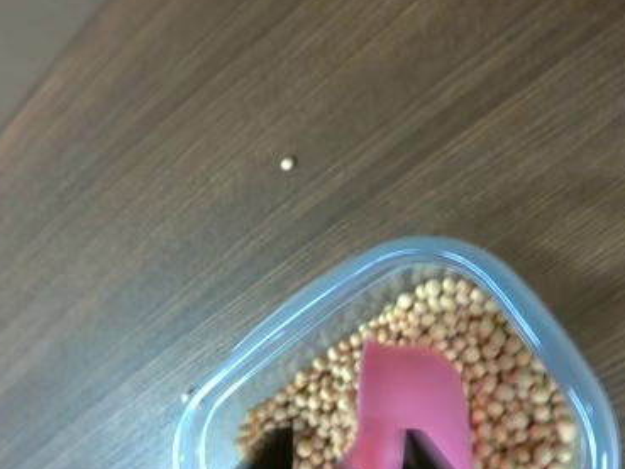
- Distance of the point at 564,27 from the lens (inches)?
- About 9.5 inches
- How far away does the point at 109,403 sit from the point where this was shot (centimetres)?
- About 34.9 centimetres
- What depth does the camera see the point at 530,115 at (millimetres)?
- About 243 millimetres
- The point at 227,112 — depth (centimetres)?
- About 33.1 centimetres
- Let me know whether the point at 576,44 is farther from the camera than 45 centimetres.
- No
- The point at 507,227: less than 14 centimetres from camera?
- No
